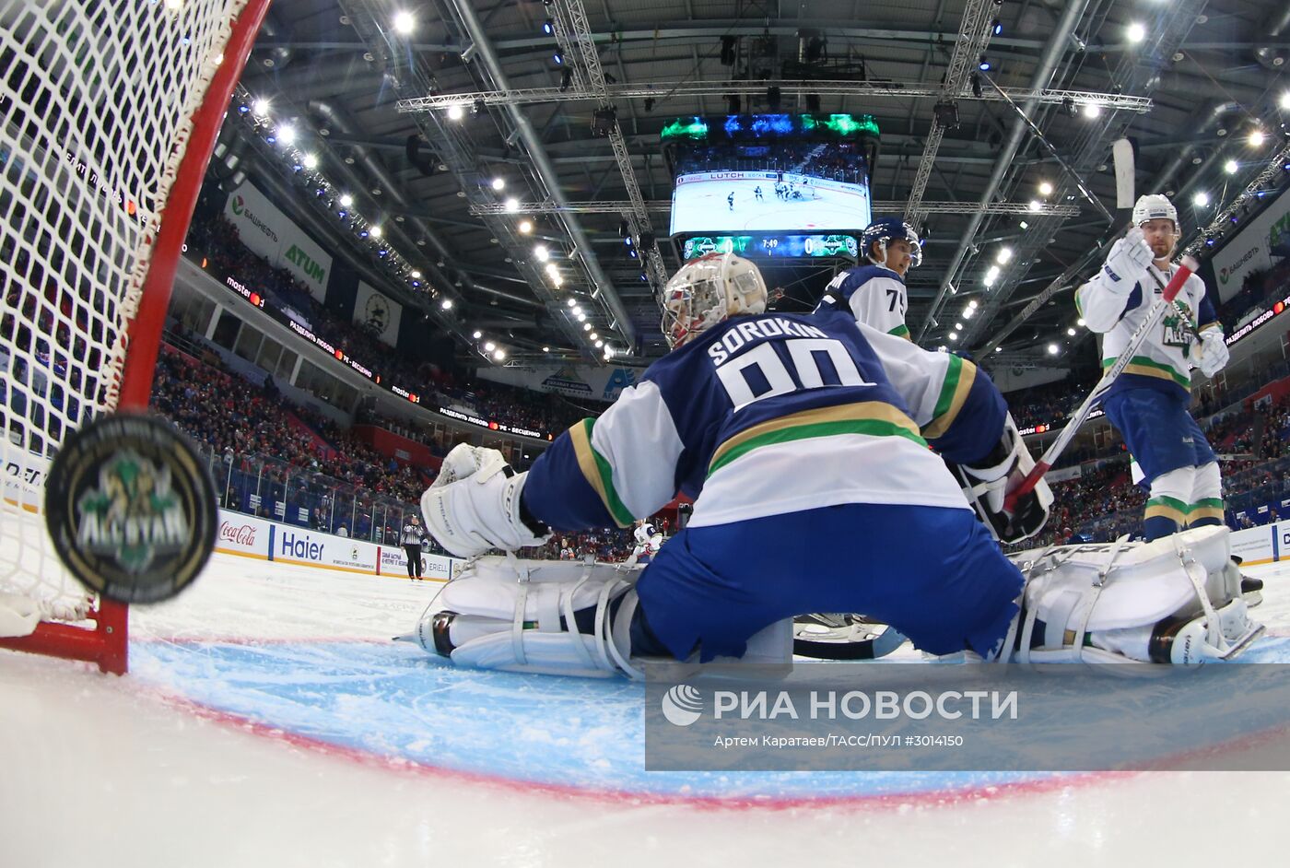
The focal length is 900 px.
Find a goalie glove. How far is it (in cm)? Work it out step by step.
Position in the image: (479, 504)
Edges: (439, 474), (539, 545)
Size in the image = sqrt((539 - 439)^2 + (545 - 474)^2) = 123 px
Actual size ≈ 28.9 cm
Distance = focal length * actual size / size in the image = 900 * 28.9 / 123 = 211.5 cm
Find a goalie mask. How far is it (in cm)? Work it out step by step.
Position in the image: (709, 296)
Edges: (663, 320), (758, 271)
Size in the image = sqrt((758 - 663)^2 + (320 - 271)^2) = 107 px
Actual size ≈ 24.1 cm
Distance = focal length * actual size / size in the image = 900 * 24.1 / 107 = 202.7 cm
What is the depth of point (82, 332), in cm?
160.2
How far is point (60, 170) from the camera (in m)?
1.570
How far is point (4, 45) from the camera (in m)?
1.455
